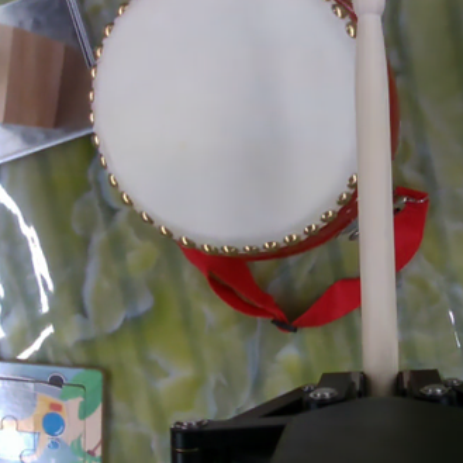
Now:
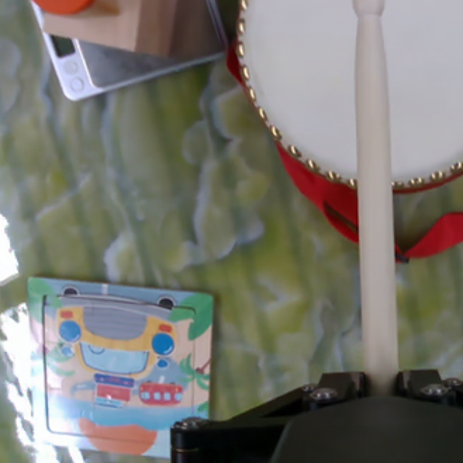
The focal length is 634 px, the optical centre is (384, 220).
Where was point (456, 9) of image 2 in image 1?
[295, 72]
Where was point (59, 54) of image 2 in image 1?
out of view
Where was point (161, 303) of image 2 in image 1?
[51, 380]
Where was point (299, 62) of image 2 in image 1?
[144, 128]
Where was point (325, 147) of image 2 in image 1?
[174, 211]
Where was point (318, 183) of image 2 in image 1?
[201, 255]
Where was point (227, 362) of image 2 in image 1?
[119, 443]
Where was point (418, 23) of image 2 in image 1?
[259, 87]
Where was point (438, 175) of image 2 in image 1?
[289, 236]
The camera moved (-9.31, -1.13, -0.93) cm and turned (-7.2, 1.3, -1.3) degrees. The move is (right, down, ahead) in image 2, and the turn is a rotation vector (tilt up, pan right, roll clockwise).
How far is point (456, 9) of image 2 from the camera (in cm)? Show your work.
Same point in image 1: (295, 72)
Lens distortion: small
Corrected for the turn = (295, 72) rotated by (7.2, -1.3, 1.3) degrees = (281, -18)
Shift in x = 281 - 456 = -175 px
Pixels from centre = 281 - 384 = -103 px
Depth = (focal length * move right - pixels from centre * move ahead) / shift = (634 * (-9.31) - (-103) * (-0.93)) / (-175) = (-5902.54 - 95.79) / (-175) = -5998.33 / (-175) = 34.3 cm
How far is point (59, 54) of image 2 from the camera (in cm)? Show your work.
Same point in image 1: out of view, so can't triangulate
Depth by eye ~ 46.2 cm
